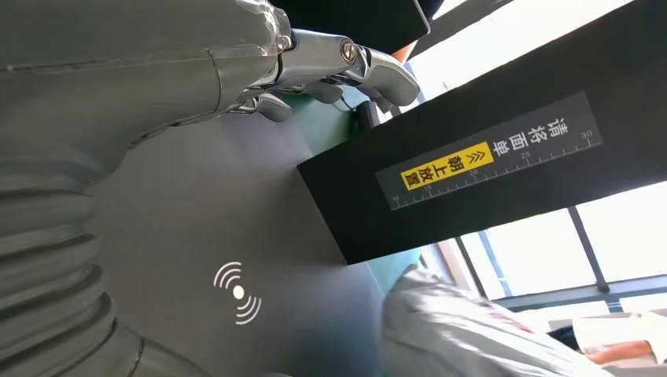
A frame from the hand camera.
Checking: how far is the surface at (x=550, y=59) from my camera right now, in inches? about 11.2 in
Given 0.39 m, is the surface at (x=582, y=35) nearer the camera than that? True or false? true
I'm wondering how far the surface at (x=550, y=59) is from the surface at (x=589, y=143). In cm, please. about 8.0 cm
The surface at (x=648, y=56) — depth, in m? about 0.259 m
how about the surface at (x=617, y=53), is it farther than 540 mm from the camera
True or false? false
